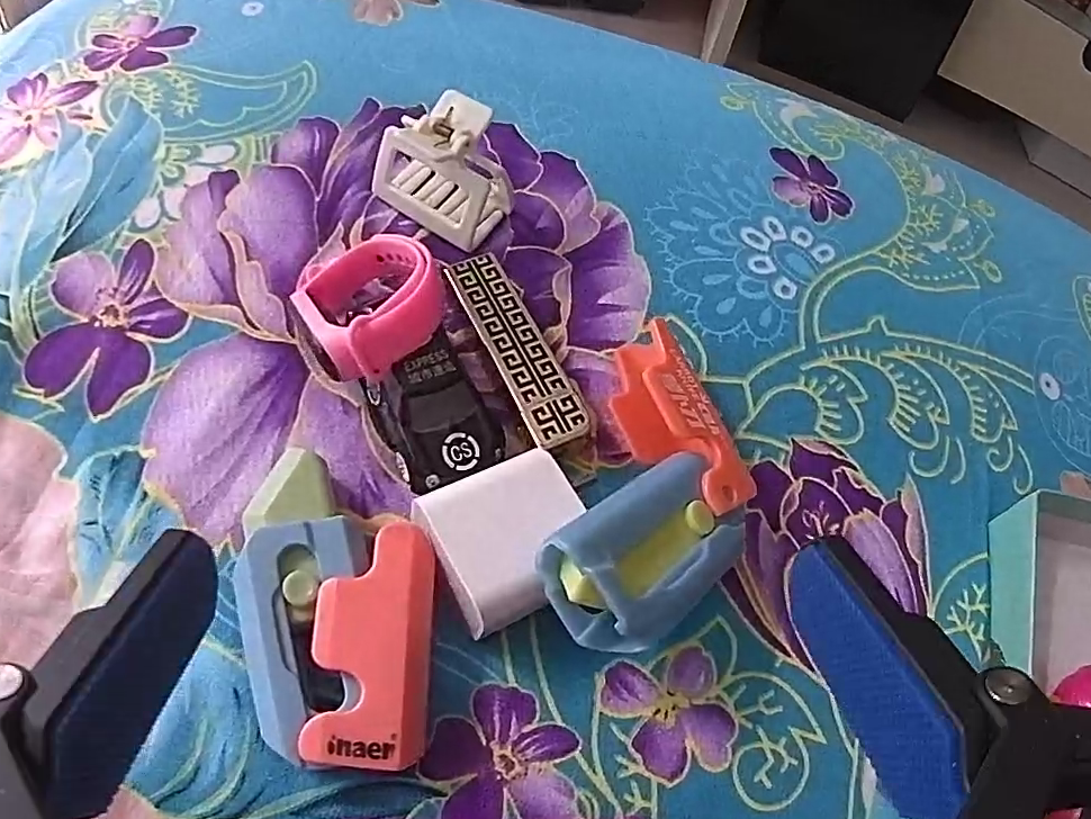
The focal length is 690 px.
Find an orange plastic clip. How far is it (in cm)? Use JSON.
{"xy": [677, 420], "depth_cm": 20.6}
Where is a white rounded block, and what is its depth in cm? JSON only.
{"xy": [508, 538], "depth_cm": 18.3}
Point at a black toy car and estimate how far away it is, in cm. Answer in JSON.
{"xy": [447, 431], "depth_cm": 21.0}
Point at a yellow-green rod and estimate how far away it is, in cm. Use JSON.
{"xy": [638, 572], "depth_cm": 16.7}
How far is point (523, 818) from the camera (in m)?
0.157
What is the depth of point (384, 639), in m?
0.167
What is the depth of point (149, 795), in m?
0.144
